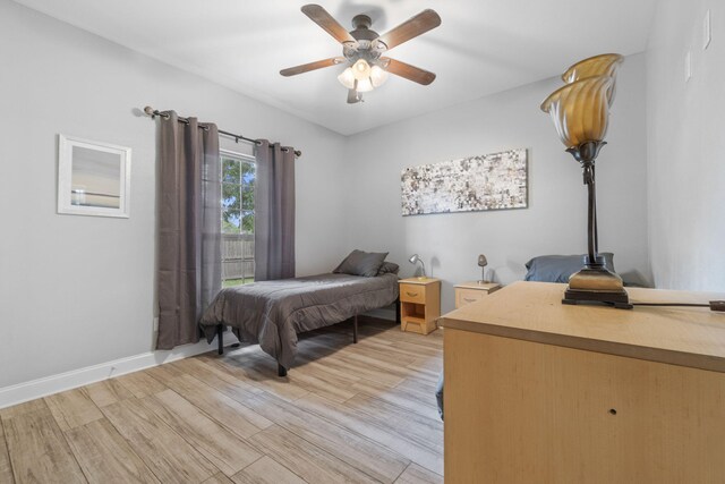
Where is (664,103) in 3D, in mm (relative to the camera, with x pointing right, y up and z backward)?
(1864, 853, -1849)

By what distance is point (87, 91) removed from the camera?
226cm

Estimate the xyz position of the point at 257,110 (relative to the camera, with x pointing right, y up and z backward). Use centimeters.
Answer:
(-118, 148, -336)

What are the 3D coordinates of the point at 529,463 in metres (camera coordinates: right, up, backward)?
(0.32, -0.42, -0.57)

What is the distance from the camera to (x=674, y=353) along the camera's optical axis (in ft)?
1.49

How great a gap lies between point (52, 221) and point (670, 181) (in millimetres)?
4002

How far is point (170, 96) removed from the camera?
8.86ft

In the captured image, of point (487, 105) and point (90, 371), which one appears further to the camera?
point (487, 105)

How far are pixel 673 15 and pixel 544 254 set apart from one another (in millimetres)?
1943

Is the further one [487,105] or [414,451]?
[487,105]

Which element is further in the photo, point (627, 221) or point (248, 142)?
point (248, 142)

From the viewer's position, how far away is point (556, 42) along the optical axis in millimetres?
2422

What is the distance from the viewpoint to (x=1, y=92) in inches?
75.9

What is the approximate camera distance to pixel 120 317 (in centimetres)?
241

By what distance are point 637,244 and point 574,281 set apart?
2511mm

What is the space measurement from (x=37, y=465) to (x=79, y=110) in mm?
2259

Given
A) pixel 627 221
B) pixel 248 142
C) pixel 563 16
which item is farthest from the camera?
pixel 248 142

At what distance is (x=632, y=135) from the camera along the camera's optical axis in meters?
2.59

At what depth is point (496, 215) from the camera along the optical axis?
3258 millimetres

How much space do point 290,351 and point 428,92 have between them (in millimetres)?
2900

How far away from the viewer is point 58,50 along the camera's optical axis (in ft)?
7.04

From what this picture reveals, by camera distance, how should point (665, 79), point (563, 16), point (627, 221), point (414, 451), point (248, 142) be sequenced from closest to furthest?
point (414, 451) → point (665, 79) → point (563, 16) → point (627, 221) → point (248, 142)

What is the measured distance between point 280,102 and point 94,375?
3.06m
